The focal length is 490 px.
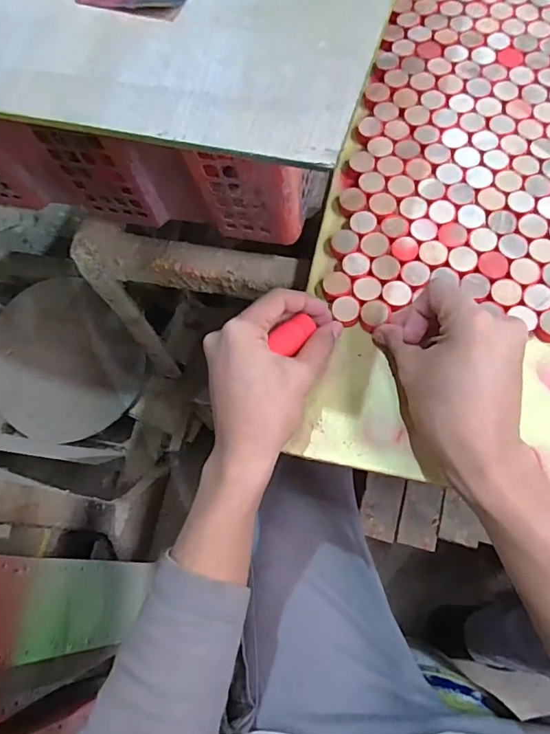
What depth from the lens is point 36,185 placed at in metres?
0.433

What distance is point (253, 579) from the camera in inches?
17.48

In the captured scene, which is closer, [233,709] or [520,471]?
[520,471]

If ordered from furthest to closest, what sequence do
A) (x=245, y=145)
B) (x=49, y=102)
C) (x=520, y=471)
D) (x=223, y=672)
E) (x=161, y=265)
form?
(x=161, y=265) → (x=223, y=672) → (x=520, y=471) → (x=49, y=102) → (x=245, y=145)

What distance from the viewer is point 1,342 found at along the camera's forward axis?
97.0 centimetres

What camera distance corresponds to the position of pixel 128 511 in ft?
2.501

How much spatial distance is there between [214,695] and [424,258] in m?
0.343

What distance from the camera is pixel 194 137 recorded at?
22.7 centimetres

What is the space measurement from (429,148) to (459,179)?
0.040 metres

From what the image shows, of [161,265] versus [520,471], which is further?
[161,265]

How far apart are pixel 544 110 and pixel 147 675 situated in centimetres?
51.9

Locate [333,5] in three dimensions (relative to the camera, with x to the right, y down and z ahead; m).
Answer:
(0.030, -0.182, 0.252)

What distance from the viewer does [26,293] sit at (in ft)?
3.268

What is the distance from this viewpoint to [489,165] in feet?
1.315

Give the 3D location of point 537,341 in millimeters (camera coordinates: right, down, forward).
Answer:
(194, -19, 356)

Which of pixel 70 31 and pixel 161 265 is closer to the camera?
pixel 70 31

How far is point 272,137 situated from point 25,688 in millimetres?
517

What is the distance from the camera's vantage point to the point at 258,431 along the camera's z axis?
1.002 feet

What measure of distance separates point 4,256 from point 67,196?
2.279 ft

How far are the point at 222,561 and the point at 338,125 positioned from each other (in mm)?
251

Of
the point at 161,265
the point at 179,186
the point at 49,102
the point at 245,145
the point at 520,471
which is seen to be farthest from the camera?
the point at 161,265

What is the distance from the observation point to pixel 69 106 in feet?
0.811

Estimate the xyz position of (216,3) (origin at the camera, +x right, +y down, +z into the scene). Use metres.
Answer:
(-0.031, -0.192, 0.265)
